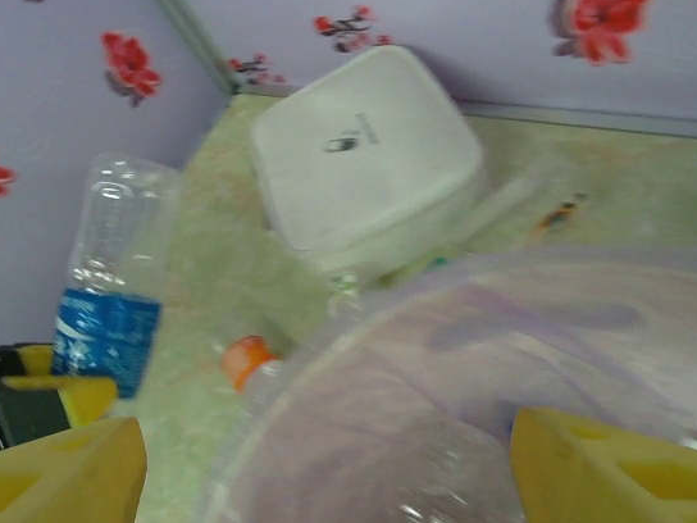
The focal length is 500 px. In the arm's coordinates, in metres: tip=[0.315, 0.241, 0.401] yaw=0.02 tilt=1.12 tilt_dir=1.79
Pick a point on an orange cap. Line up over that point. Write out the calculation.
Orange cap: at (245, 359)
Going straight down, the gripper lands: below the image
Gap right in the image ≈ -0.220 m
Gap up in the image ≈ 0.183 m
Image right, in the arm's axes = (cos(yaw), sin(yaw)) = (cos(0.02), sin(0.02)) = (1.000, 0.020)
Image up, in the arm's axes = (-sin(yaw), cos(yaw)) = (-0.020, 1.000)
Move = gap right · image right + gap up · image up = -0.220 · (1.000, 0.020) + 0.183 · (-0.020, 1.000) = (-0.224, 0.179) m
Target = tip + move = (0.315, 0.241) + (-0.224, 0.179) = (0.091, 0.420) m
Distance to move = √((-0.224)² + 0.179²) = 0.287 m
Lined up before moving (within 0.02 m)? 0.287 ≥ 0.02, so no
